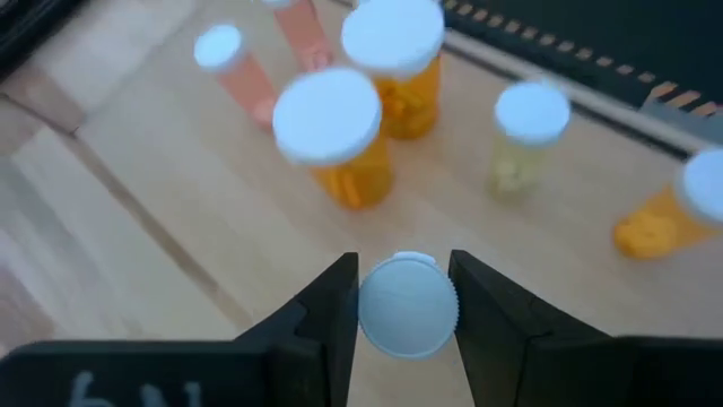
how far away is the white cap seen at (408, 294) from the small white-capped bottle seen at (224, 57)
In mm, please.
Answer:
Roughly 153 mm.
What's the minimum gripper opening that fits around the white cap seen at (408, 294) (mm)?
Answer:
Looks like 25 mm.
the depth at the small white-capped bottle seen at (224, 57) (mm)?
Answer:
The camera is 180 mm from the small white-capped bottle seen at (224, 57).
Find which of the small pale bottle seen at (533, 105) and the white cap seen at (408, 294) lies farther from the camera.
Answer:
It would be the small pale bottle.
